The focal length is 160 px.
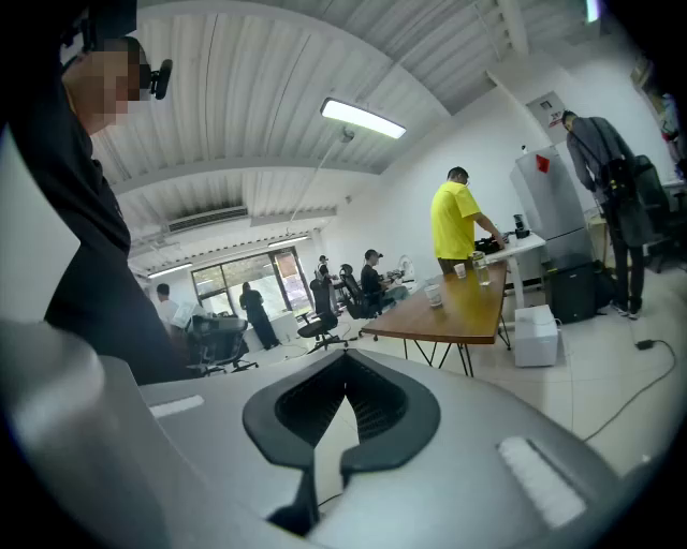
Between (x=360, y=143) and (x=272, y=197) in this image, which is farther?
(x=272, y=197)

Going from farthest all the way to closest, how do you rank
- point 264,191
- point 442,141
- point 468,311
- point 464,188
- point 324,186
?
point 324,186, point 264,191, point 442,141, point 464,188, point 468,311

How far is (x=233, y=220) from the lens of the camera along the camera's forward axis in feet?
7.85

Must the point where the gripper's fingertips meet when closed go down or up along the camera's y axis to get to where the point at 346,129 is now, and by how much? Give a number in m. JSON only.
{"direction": "up", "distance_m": 1.679}

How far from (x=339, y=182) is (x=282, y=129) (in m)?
1.75

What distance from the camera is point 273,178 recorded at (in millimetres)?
2263

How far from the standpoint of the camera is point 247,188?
7.224ft

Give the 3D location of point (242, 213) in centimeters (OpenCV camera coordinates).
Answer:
(-181.8, -99.2, 246.8)

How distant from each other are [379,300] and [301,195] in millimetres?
2550

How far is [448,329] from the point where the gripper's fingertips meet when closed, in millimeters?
548

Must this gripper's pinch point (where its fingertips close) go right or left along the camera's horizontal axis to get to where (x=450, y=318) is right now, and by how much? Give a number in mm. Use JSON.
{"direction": "right", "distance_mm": 408}

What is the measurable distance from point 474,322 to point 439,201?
3.868 ft

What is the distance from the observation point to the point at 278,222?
3519 mm

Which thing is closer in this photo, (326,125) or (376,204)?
(326,125)

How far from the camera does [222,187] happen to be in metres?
1.92

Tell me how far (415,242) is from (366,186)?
1.67 meters

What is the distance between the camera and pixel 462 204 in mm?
1106

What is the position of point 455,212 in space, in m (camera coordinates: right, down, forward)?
(0.911, -0.482, 1.160)

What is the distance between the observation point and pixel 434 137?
1912 millimetres

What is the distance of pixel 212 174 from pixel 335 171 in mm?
1791

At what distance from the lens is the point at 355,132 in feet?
6.22

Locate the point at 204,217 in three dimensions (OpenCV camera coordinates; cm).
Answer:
(-236.6, -89.5, 212.8)

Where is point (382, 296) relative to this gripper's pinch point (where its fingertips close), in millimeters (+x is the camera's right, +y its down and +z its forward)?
(528, 317, 2159)

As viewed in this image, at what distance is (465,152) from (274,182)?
2.96 metres

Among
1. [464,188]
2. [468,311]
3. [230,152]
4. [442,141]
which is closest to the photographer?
[468,311]

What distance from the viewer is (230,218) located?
92.88 inches

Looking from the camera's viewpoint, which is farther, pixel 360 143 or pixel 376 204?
pixel 376 204
